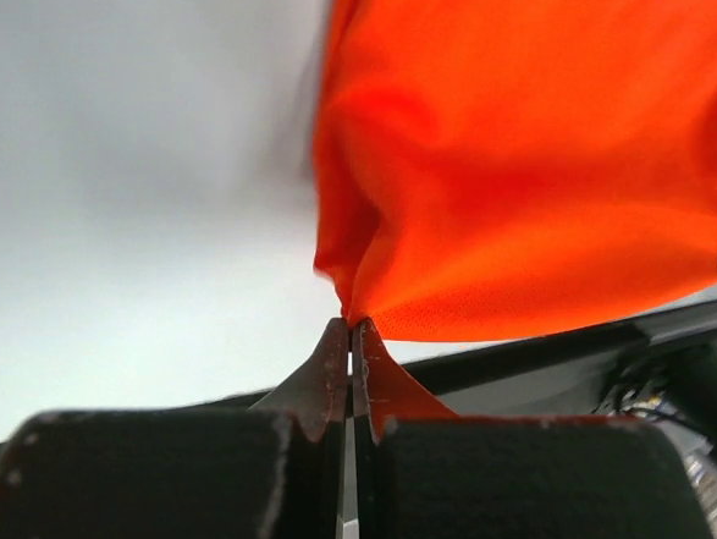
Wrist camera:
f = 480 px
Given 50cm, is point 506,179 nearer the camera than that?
yes
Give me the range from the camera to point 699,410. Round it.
Point 699,410 sits about 41cm away.
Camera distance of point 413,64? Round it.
That's 16cm.
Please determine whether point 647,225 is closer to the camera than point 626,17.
no
